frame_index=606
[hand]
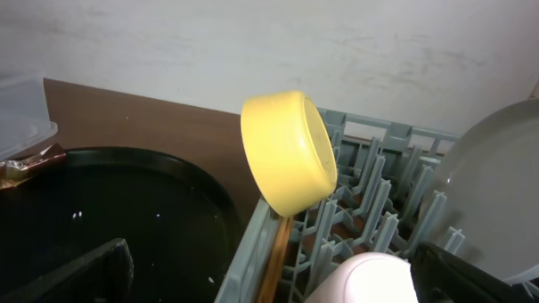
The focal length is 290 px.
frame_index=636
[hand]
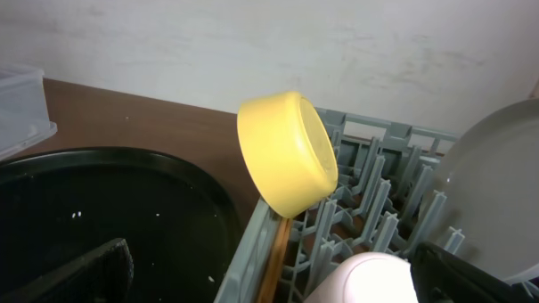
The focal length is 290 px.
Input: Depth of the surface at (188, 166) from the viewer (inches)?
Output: approx. 16.0 inches
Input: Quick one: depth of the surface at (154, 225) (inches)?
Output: approx. 12.9 inches
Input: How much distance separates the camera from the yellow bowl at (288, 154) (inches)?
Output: approx. 8.0 inches
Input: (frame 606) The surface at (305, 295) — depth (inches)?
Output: approx. 10.0 inches
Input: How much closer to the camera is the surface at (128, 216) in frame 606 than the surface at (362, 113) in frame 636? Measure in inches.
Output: 10.1 inches
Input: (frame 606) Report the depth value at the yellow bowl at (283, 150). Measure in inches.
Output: approx. 8.0 inches
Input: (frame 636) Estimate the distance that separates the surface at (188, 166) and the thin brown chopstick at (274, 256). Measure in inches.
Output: approx. 7.7 inches
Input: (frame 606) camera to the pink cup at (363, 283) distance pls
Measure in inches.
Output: approx. 5.5 inches
